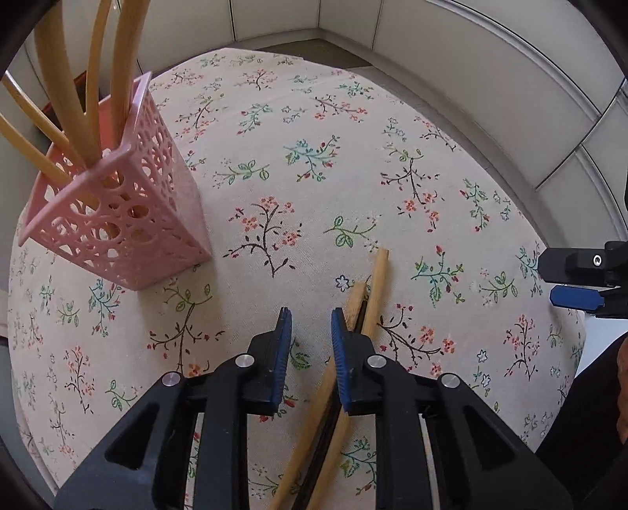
Operator: Is the spot at (386, 266) less than 90 millimetres from the camera? Return a boolean.
Robot: false
Operator: How far away does the spot at (129, 320) sit from the point where this was shot? Answer in a sentence.
Robot: I'd say 127 millimetres.
Operator: How far is the pink perforated holder seen at (117, 220) from me, looking through this camera? Tell me briefly.
Robot: About 76 millimetres.
Operator: How much farther than the spot at (491, 267) is the spot at (402, 138) from the camera? Tell me briefly.
Robot: Looks like 43 millimetres.
